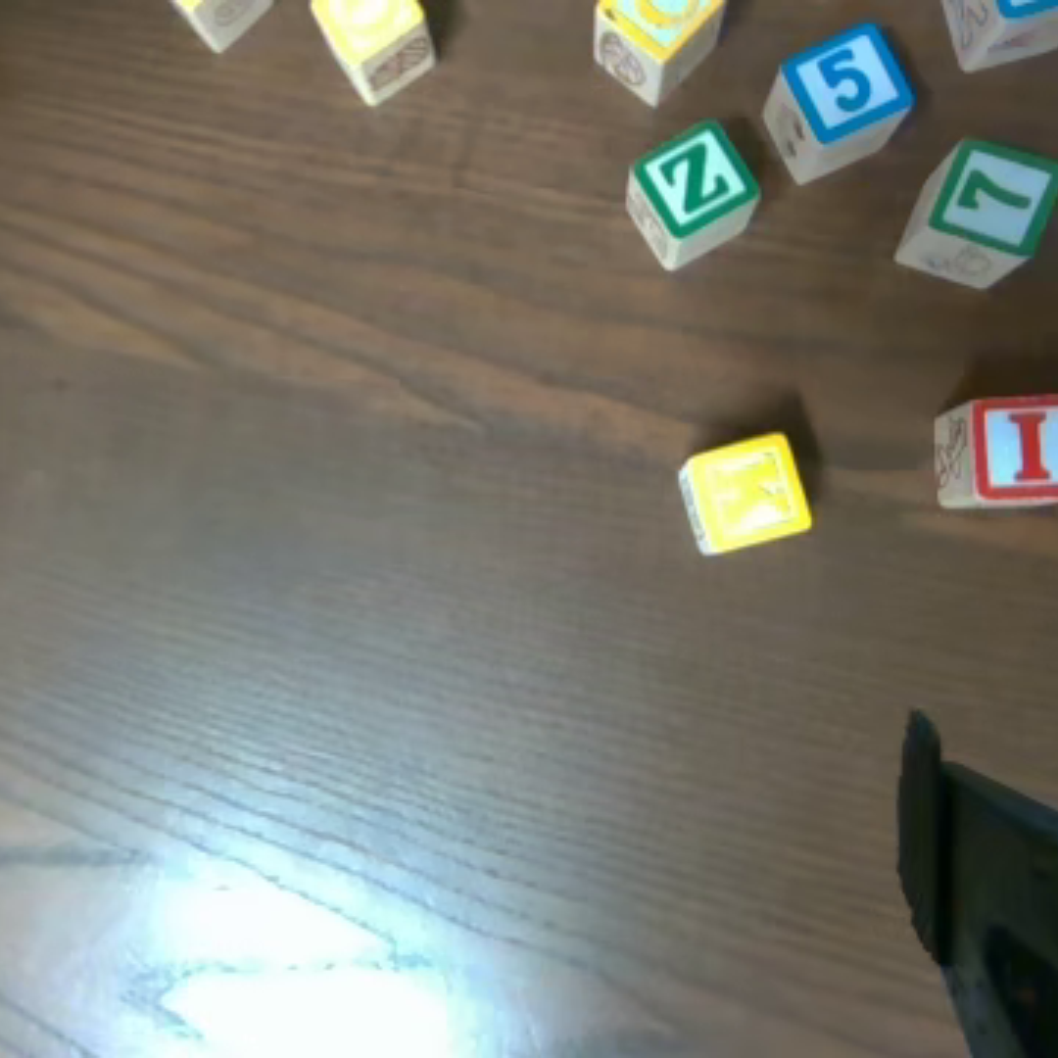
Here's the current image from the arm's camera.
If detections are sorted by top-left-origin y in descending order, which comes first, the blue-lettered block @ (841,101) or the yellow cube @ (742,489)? The yellow cube.
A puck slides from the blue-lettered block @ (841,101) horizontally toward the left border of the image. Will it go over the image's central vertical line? Yes.
